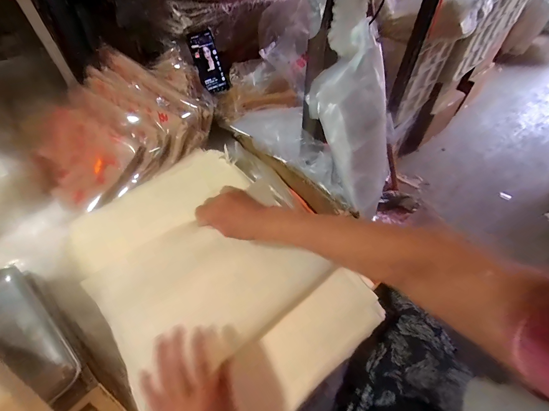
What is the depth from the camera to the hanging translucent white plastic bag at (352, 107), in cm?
44.9
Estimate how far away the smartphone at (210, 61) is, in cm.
78.3
